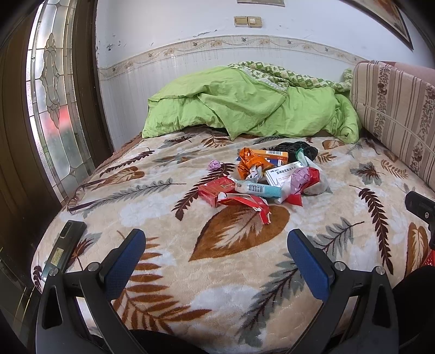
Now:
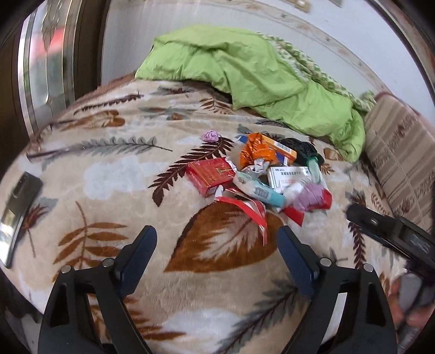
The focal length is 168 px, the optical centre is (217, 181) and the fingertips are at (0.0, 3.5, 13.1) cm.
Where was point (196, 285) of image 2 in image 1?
[216, 267]
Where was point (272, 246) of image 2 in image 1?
[278, 229]
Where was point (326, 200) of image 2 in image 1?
[313, 175]
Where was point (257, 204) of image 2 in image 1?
[254, 197]
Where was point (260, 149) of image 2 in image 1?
[251, 159]
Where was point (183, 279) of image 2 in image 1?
[204, 264]
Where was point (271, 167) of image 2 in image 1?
[266, 170]
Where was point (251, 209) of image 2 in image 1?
[249, 201]
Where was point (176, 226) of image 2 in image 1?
[195, 230]
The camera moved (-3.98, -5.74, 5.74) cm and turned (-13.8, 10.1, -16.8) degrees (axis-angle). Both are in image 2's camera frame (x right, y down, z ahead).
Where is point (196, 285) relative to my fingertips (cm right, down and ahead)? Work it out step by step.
Match in image 1: (216, 267)
Lens distortion: too large to triangulate
Depth ≈ 14.9 cm
Right of the camera ≈ -2.1 cm
Down from the camera ≈ 10.8 cm
Offset = (right, down, depth) − fingertips = (-2.1, 10.8, 14.9) − (0.0, 3.5, 13.1) = (-2.1, 7.3, 1.8) cm
Is that point where the fingertips would close? no
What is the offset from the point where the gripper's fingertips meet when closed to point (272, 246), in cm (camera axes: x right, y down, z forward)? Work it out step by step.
Match in image 1: (278, 229)
Lens distortion: small
Corrected for the turn = (278, 229) rotated by (13.8, -10.1, 16.8) degrees = (235, 197)
Parallax in y = 197 − 246 = -49 px
Pixels from centre = 197 − 181 = 16 px
Depth = (focal length × move down − pixels from centre × move ahead) ÷ parallax = (168 × (-5.74) − 16 × 5.74) ÷ (-49) = (-964.32 − 91.84) ÷ (-49) = -1056.16 ÷ (-49) = 21.6 cm
Right of the camera ≈ 7.8 cm
Down from the camera ≈ 9.2 cm
Offset = (right, down, depth) − fingertips = (7.8, 9.2, 21.6) − (0.0, 3.5, 13.1) = (7.8, 5.7, 8.5) cm
Is that point where the fingertips would close? no
